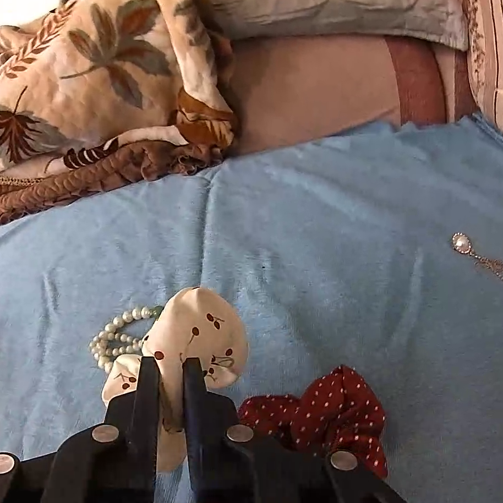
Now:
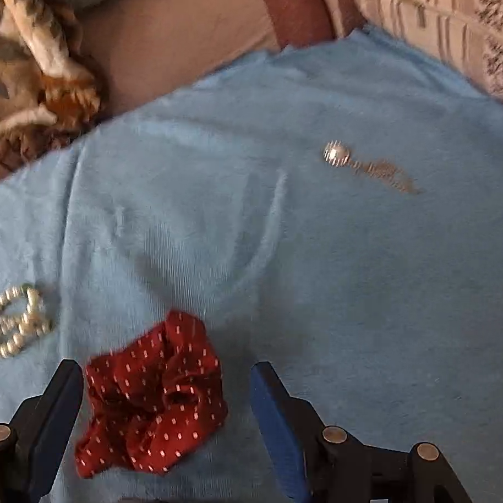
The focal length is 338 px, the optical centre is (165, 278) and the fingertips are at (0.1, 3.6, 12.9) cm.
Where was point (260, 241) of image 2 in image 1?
[403, 315]
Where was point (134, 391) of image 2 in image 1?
[305, 436]
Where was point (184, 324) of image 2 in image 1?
[357, 380]
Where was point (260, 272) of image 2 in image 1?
[404, 343]
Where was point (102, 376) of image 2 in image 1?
[273, 419]
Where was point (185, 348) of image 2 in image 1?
[363, 403]
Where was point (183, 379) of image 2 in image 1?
[355, 430]
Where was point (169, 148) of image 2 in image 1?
[312, 203]
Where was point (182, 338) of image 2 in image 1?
[363, 393]
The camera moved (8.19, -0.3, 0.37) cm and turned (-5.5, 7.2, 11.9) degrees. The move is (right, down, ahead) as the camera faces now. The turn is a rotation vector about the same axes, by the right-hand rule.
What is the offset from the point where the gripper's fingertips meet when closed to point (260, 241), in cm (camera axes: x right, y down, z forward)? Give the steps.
In image 1: (403, 315)
Lens distortion: too large to triangulate
Depth by eye ≈ 21.3 cm
Right of the camera ≈ 6.2 cm
Down from the camera ≈ -2.4 cm
From the fingertips = (right, down, depth) - fingertips = (6.2, -2.4, 21.3) - (0.1, 3.6, 12.9) = (6.1, -6.0, 8.4) cm
Would the fingertips close on that exact spot? no
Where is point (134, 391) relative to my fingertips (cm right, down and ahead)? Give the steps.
In image 1: (305, 436)
Lens distortion: too large to triangulate
Depth by eye ≈ 15.9 cm
Right of the camera ≈ -1.5 cm
Down from the camera ≈ 5.6 cm
From the fingertips = (right, down, depth) - fingertips = (-1.5, 5.6, 15.9) - (0.1, 3.6, 12.9) = (-1.6, 2.0, 3.0) cm
Would the fingertips close on that exact spot? no
